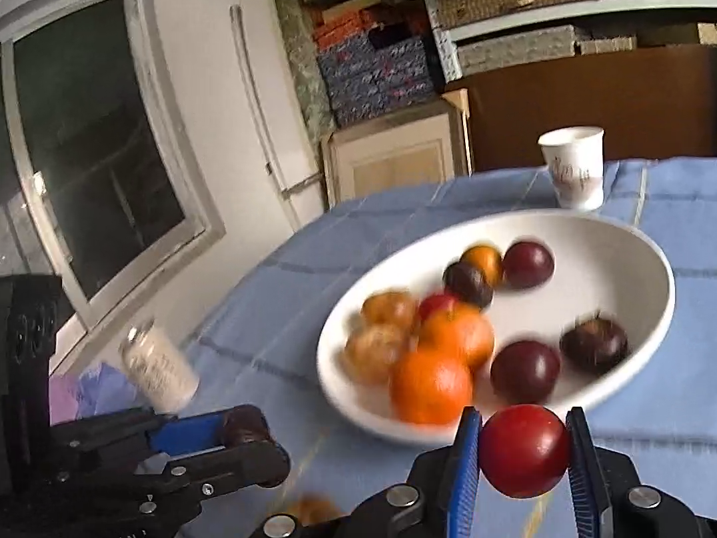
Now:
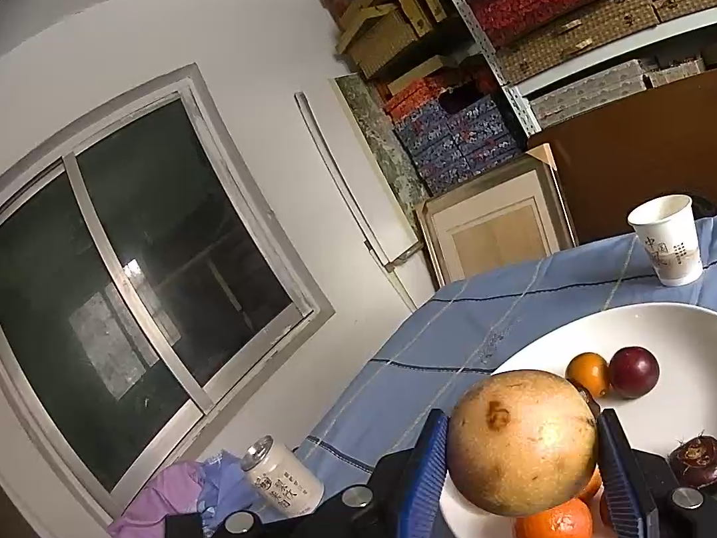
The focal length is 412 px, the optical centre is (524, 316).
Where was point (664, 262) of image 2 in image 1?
[566, 184]
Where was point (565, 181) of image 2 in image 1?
[475, 128]
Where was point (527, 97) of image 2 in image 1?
[456, 42]
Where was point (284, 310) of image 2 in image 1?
[177, 226]
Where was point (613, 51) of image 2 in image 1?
[552, 14]
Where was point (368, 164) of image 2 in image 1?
[285, 88]
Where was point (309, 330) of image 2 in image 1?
[198, 249]
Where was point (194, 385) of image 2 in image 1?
[80, 299]
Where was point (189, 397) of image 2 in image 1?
[75, 311]
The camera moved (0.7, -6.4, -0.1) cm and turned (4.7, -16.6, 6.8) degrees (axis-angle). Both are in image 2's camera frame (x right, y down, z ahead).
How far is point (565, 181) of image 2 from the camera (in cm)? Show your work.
Match in image 1: (475, 128)
Lens distortion: too large to triangulate
Estimated depth: about 131.4 cm
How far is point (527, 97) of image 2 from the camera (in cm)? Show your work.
Match in image 1: (456, 42)
Lens distortion: too large to triangulate
Estimated depth: about 125.9 cm
